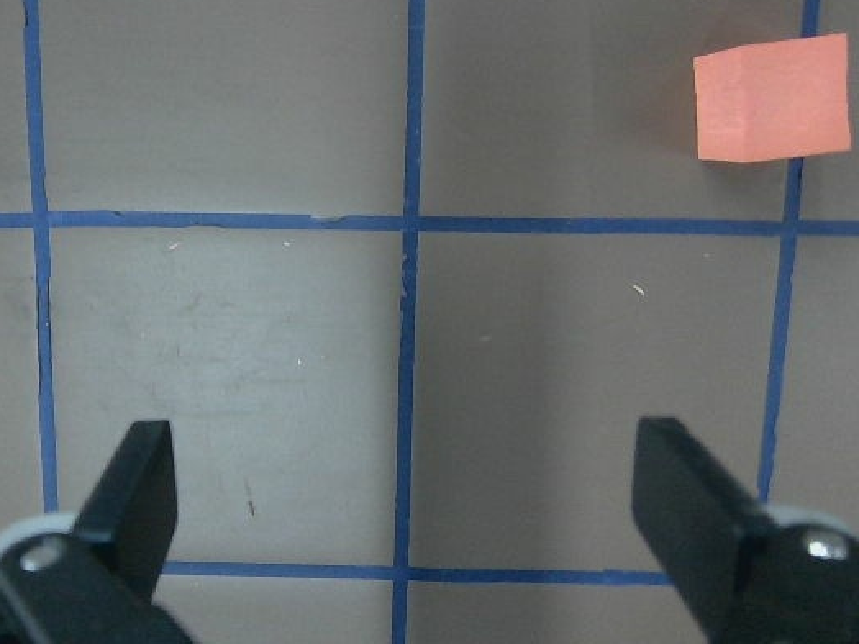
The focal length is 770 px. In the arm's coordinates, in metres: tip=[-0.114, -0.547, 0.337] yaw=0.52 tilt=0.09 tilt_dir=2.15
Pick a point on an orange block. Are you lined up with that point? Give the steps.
Orange block: at (769, 99)
Where the gripper would land: (380, 245)
Offset right in the image ≈ 0.210 m
Offset up in the image ≈ 0.085 m
Image right, in the arm's axes = (cos(yaw), sin(yaw)) = (cos(0.52), sin(0.52)) = (0.868, 0.497)
Image up, in the arm's axes = (-sin(yaw), cos(yaw)) = (-0.497, 0.868)
Move = offset right · image right + offset up · image up = 0.210 · (0.868, 0.497) + 0.085 · (-0.497, 0.868) = (0.140, 0.178) m
Target = tip + move = (-0.114, -0.547) + (0.140, 0.178) = (0.026, -0.369) m
Length of the move = √(0.140² + 0.178²) = 0.226 m
Lined up (within 0.02 m)? 0.226 ≥ 0.02, so no
